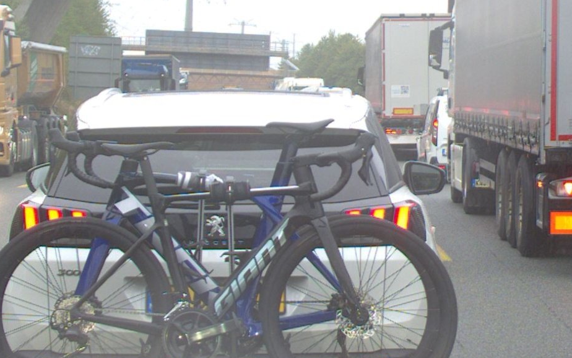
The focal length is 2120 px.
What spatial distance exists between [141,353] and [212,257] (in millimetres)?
510

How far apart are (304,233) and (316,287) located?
332mm

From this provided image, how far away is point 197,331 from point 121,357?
462mm

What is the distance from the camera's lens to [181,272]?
7.31 meters

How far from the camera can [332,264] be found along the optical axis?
24.7 ft

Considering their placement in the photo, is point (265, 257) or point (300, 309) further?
point (300, 309)

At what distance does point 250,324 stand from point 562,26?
1144 centimetres

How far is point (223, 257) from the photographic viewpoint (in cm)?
742

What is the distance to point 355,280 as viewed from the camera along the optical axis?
7267mm

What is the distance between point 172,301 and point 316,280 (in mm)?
545

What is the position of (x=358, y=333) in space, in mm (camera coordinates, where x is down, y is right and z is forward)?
(528, 250, 7318)

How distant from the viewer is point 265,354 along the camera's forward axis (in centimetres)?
726

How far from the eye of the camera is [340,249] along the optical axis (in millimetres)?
7285

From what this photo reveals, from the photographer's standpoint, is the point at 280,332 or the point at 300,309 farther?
the point at 300,309

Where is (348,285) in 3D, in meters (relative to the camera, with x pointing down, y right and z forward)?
(0.37, 0.22, 7.42)

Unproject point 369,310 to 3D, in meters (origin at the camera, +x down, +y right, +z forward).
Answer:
(0.45, 0.28, 7.26)

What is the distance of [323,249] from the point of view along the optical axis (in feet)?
23.7

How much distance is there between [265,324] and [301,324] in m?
0.47

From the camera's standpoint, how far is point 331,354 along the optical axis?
7670mm

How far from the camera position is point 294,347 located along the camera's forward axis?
7.25 meters
